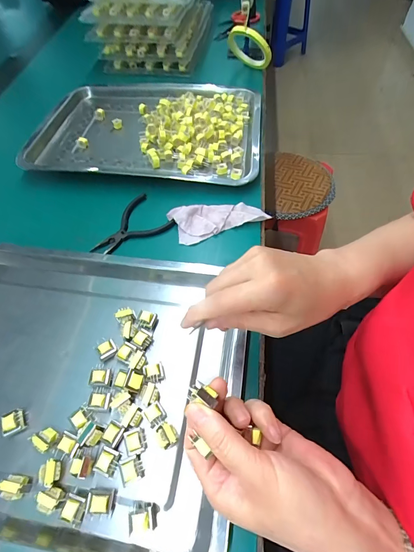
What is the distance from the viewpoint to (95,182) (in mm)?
463

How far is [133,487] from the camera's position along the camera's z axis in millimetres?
265

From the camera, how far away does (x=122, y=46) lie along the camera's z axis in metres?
0.63

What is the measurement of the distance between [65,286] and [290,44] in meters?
2.50

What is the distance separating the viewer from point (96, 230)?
47.6 cm

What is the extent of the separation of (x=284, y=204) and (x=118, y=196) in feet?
1.65

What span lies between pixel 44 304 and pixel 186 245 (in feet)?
0.63

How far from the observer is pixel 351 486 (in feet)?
0.63

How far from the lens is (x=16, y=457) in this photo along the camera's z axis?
27.5cm

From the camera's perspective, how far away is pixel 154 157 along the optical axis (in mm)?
485

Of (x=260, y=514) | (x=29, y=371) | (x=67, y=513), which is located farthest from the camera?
(x=29, y=371)

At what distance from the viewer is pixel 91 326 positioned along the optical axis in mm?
348

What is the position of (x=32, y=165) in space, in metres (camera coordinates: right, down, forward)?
(-0.276, -0.175, 0.467)

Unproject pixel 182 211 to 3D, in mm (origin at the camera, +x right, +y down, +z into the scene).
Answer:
(-36, -93, 424)

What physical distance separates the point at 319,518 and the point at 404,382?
3.90 inches

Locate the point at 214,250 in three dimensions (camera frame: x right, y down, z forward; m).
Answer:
(0.011, -0.035, 0.406)

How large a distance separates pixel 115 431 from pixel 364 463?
219 millimetres

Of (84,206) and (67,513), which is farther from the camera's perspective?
(84,206)

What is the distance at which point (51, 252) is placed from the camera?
0.39 meters

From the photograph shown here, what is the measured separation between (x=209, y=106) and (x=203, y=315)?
45.7 cm

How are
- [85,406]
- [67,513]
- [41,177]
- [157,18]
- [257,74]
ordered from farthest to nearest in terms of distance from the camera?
[257,74] → [157,18] → [41,177] → [85,406] → [67,513]

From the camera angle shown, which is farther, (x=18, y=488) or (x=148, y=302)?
(x=148, y=302)
